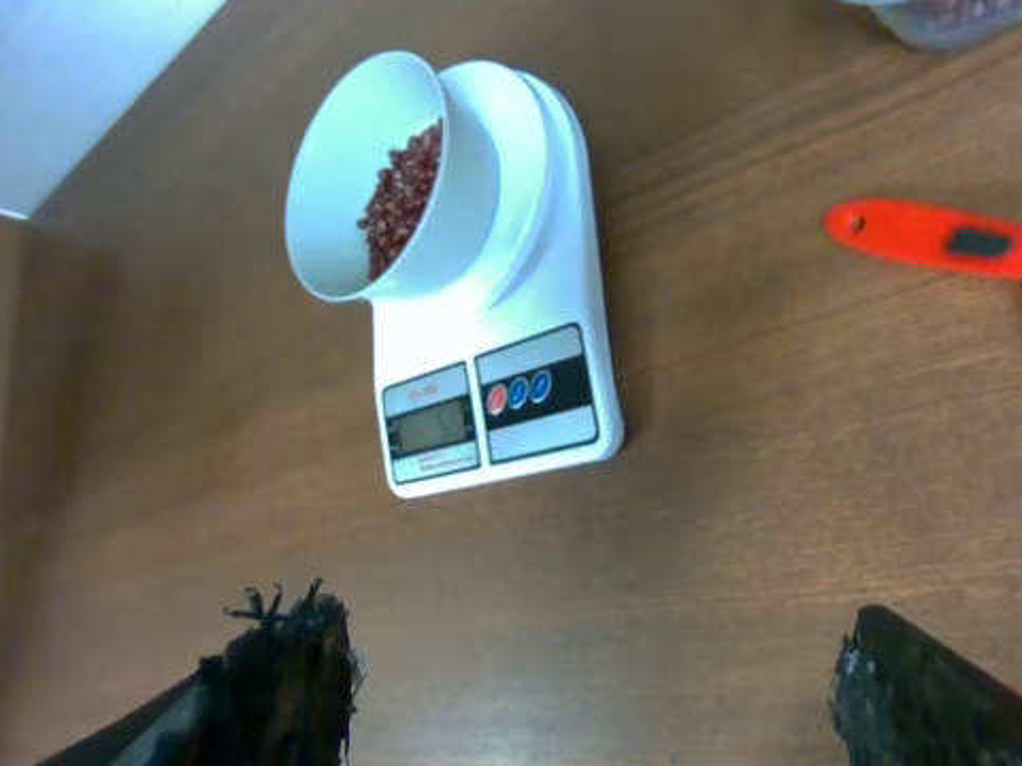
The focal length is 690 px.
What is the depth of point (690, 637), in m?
0.29
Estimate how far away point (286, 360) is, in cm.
49.5
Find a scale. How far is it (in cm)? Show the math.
Pixel: (495, 384)
Opposite edges: (414, 55), (485, 481)
Apparent size = √((485 − 414)² + (481 − 55)²) = 432 px
Actual size ≈ 20.3 cm
Distance = focal length × actual size ÷ apparent size = 690 × 20.3 ÷ 432 = 32.4 cm
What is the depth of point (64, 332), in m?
0.77
